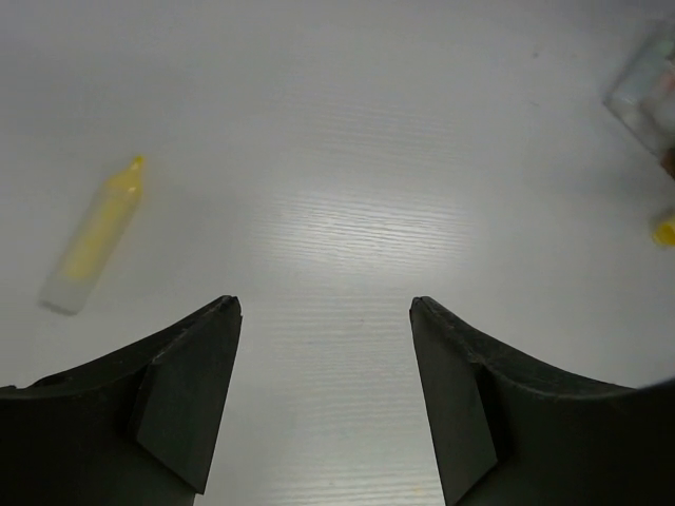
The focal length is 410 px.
How wide should I open the fingers to get around the yellow stick located at (97, 232)? [millimeters] Format: JSON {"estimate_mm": 25}
how long is the yellow stick located at (97, 232)
[millimeters] Format: JSON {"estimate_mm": 107}
Range to the yellow stick located at (97, 232)? [millimeters] Format: JSON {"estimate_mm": 249}
